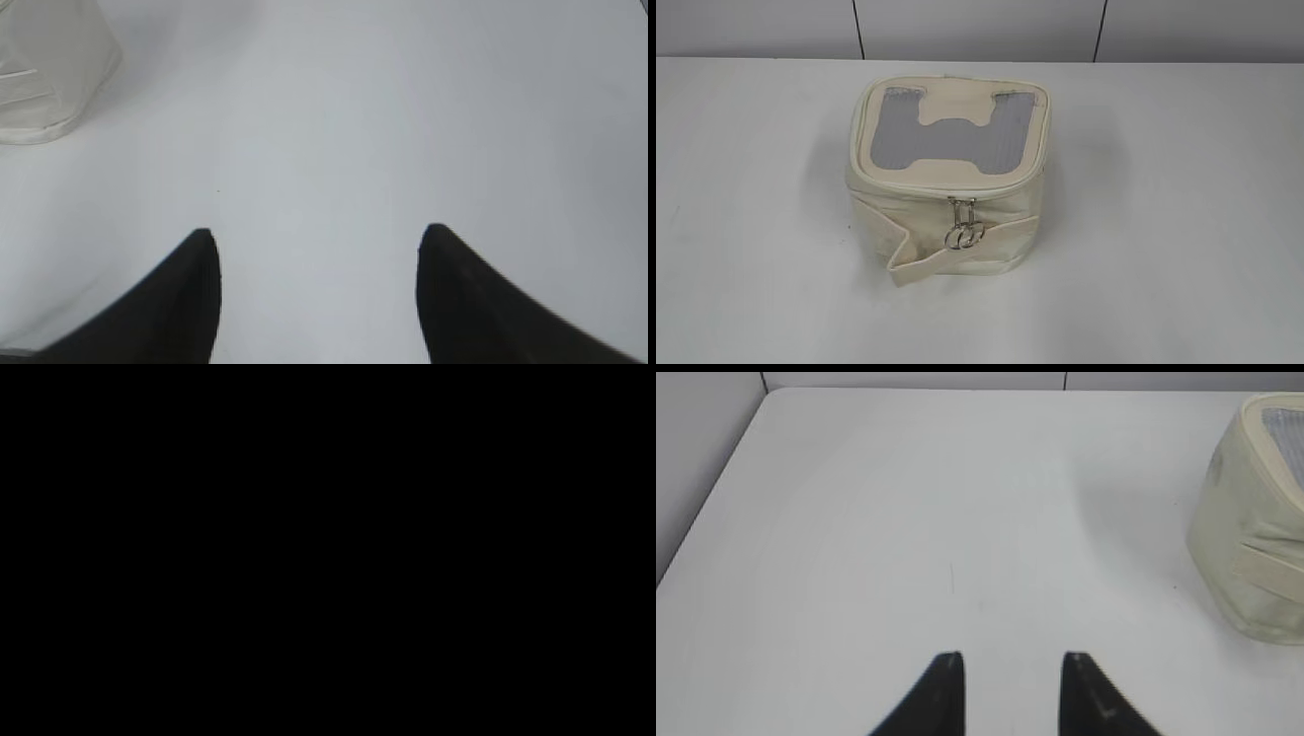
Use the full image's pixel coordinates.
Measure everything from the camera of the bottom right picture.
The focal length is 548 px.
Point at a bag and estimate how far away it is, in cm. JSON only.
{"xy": [1280, 519], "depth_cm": 37.1}
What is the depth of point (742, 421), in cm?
65.7
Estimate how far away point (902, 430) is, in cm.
64.4
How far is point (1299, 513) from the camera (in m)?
0.357
